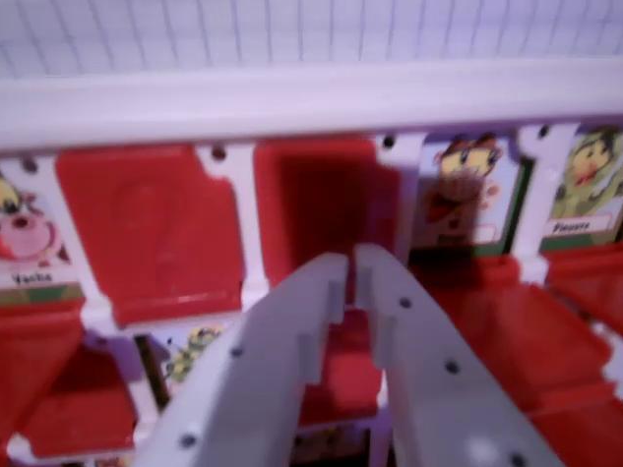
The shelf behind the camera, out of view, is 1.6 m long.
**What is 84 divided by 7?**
12

**What depth would a depth sensor at the camera report for the spot at (155, 250) (mm)? Answer in JSON.**
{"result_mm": 65}

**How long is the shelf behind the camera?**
1.6 m

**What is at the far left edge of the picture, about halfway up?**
It is a card with a cartoon cow on it, labelled "Vache".

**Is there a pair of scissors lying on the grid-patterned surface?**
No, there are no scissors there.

**Check whether the distance from the camera to the spot at (48, 210) is below 100 mm. Answer in JSON.**
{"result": true}

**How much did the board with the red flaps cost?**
Can't tell from the photo.

**From the viewpoint of this shot, is the board at (313, 101) under 24 mm away? Answer in JSON.**
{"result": false}

